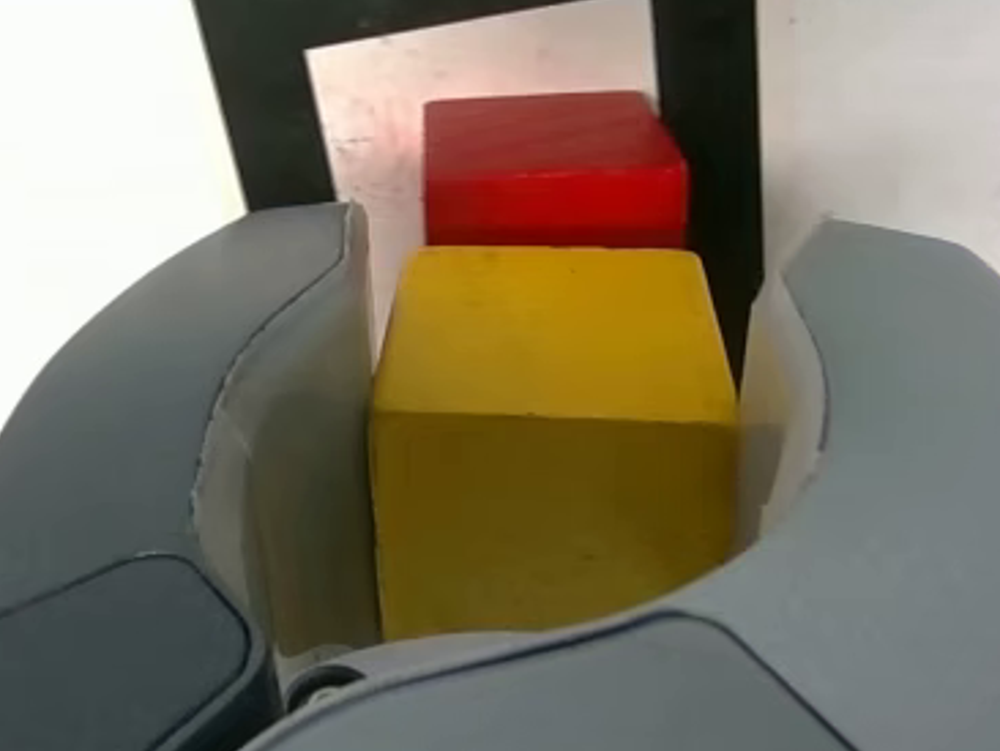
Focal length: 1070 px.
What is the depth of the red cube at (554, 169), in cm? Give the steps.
True span ≈ 4.0 cm
Edges: (422, 169), (687, 169)
Apparent span = 687 − 422 = 265 px
Distance = focal length × true span ÷ apparent span = 1070 × 4.0 ÷ 265 = 16.2 cm
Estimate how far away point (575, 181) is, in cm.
15.9
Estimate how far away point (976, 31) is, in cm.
18.5
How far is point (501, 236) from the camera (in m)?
0.163
